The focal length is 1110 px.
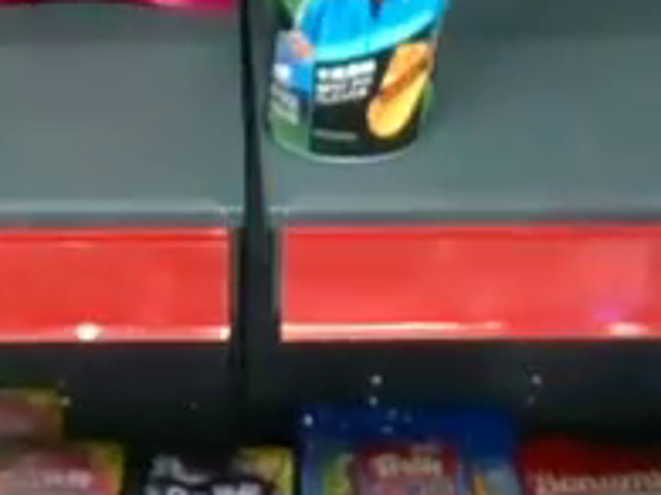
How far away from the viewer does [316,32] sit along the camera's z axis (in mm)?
406

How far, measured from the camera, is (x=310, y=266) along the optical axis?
1.309ft

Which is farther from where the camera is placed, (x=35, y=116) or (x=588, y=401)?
(x=588, y=401)

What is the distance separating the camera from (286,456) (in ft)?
2.682

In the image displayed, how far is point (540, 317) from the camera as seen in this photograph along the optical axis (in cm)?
41.2

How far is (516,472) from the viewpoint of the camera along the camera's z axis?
2.699 ft

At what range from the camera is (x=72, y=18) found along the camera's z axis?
0.530m

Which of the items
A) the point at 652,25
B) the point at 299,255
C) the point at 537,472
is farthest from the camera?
the point at 537,472

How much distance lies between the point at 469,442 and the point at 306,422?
0.120 m

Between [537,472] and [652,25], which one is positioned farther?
[537,472]

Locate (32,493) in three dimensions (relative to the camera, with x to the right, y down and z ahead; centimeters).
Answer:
(-21.3, 17.6, 76.9)

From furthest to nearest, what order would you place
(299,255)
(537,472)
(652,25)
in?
(537,472) → (652,25) → (299,255)

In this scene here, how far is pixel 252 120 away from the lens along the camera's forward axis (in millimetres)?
472

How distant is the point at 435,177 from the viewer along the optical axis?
423 millimetres

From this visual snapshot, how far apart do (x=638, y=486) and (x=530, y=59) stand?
420mm

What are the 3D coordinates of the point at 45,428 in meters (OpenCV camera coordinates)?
(-0.216, 0.138, 0.823)

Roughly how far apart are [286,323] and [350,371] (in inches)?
17.70

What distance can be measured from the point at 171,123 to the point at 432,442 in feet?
1.441

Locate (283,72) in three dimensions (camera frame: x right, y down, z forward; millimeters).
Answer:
(-19, -64, 426)

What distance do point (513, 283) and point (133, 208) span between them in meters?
0.137

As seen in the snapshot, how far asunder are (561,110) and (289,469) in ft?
1.363

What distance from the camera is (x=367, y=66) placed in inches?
16.21

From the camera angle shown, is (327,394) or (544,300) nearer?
(544,300)
